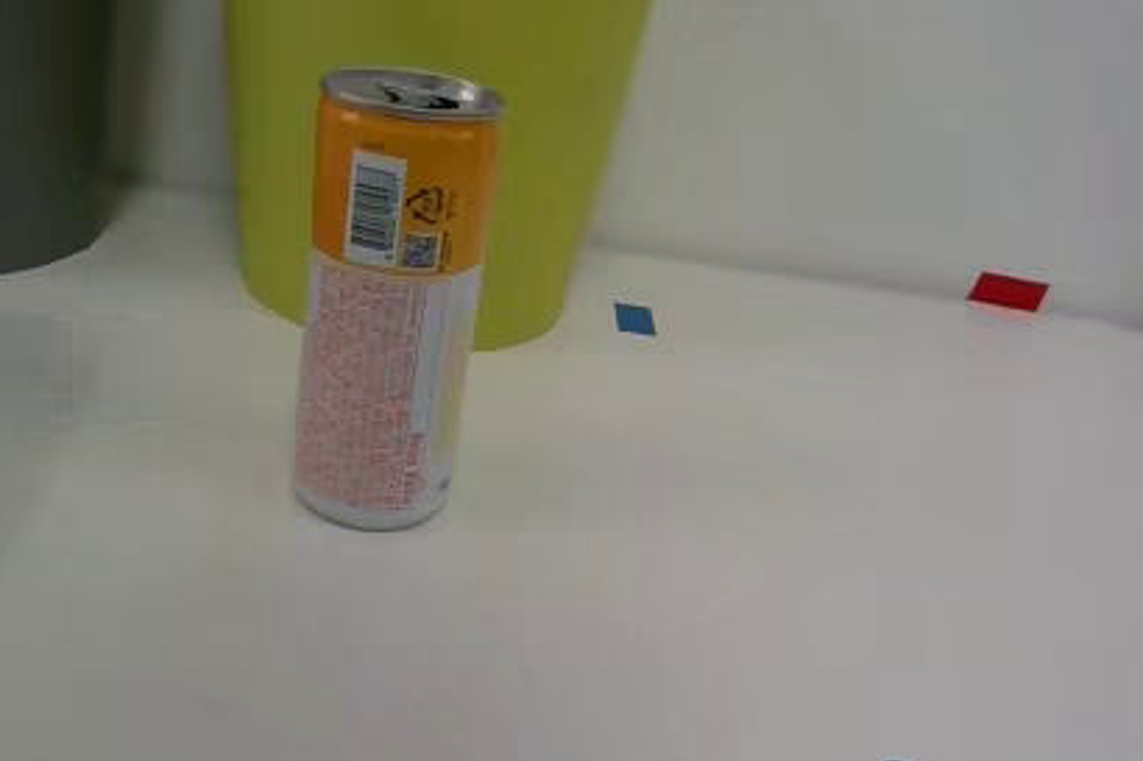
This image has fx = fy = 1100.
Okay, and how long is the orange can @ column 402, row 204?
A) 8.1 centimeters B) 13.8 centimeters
B
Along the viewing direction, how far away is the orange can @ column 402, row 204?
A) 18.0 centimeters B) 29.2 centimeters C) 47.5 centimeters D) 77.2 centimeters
B
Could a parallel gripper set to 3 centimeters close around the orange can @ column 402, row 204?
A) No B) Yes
A
